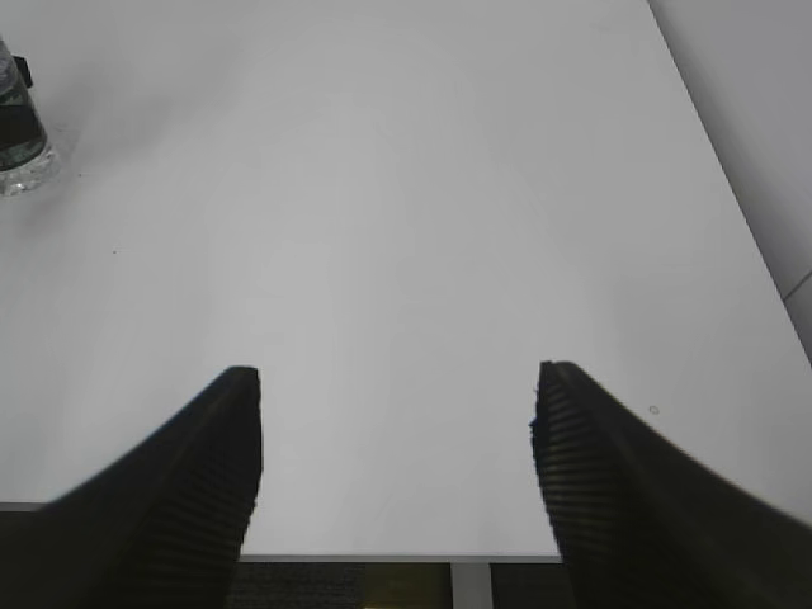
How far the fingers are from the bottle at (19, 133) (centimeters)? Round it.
I estimate 41 centimetres.
